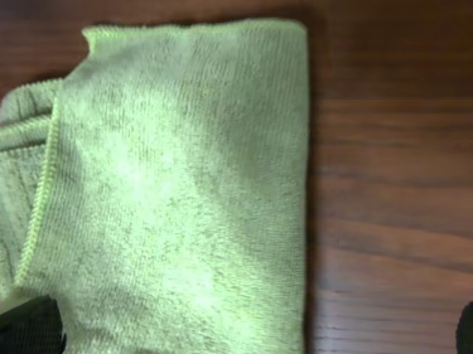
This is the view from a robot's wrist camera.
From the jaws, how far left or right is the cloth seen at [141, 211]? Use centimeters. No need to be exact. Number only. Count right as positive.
-5
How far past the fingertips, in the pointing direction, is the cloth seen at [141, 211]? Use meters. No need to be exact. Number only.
0.09
